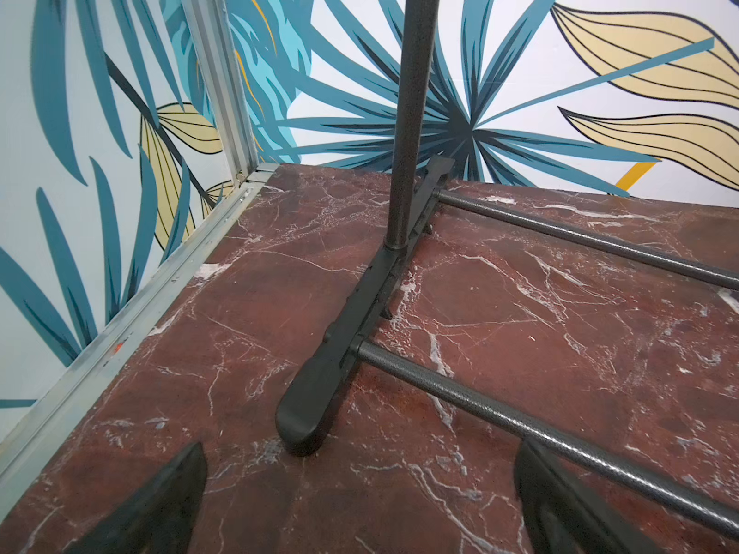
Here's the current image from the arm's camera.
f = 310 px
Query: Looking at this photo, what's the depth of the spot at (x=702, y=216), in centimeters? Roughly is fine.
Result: The camera sees the spot at (x=702, y=216) at a depth of 36 centimeters.
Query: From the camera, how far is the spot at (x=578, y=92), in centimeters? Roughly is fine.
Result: From the viewpoint of this photo, the spot at (x=578, y=92) is 35 centimeters away.
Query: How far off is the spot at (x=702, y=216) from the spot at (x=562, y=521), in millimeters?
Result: From the spot at (x=562, y=521) to the spot at (x=702, y=216) it is 453 millimeters.
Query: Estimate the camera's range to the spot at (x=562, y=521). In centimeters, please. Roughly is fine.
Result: In this image, the depth of the spot at (x=562, y=521) is roughly 8 centimeters.
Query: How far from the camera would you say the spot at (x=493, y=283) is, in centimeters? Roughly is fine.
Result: The z-distance from the camera to the spot at (x=493, y=283) is 28 centimeters.
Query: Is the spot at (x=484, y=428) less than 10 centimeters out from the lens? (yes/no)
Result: No.
